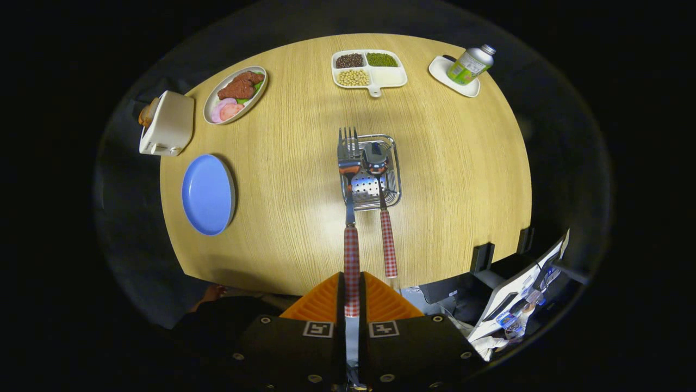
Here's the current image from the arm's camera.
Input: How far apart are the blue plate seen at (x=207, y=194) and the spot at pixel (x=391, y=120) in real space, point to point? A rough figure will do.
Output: That's roughly 18 inches.
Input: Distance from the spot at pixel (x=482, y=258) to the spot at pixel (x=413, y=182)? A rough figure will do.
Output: Just about 10 inches.
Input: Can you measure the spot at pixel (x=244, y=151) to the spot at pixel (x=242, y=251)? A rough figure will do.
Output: About 10 inches, straight-line.
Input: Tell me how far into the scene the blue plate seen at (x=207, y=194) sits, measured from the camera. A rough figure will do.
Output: 13 inches.
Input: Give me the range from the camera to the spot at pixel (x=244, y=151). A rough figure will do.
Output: It's about 12 inches away.
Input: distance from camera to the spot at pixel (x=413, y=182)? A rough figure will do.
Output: Its depth is about 12 inches.
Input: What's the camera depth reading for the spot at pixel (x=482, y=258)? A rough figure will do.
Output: About 12 inches from the camera.
